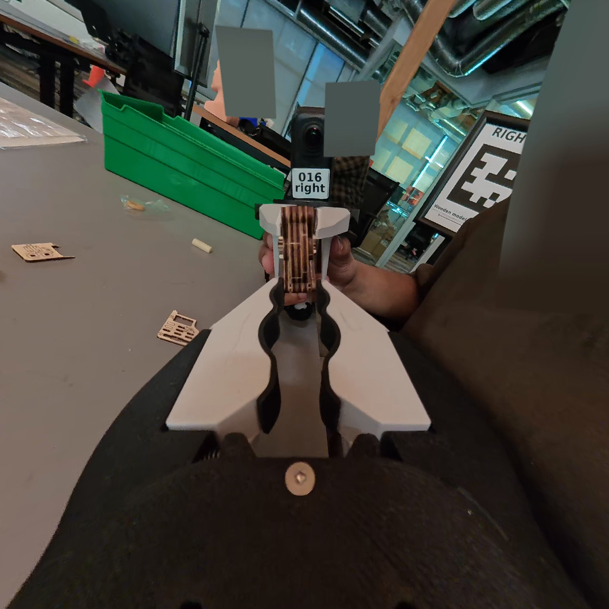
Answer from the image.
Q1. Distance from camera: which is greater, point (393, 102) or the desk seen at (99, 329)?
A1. Point (393, 102)

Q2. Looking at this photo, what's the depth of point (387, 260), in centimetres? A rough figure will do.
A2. Approximately 396 centimetres

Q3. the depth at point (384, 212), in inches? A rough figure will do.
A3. Approximately 169 inches

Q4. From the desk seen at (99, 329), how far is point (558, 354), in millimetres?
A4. Approximately 309 millimetres

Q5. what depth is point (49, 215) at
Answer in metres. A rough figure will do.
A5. Approximately 0.26 metres

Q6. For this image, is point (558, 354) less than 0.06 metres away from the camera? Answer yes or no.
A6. No

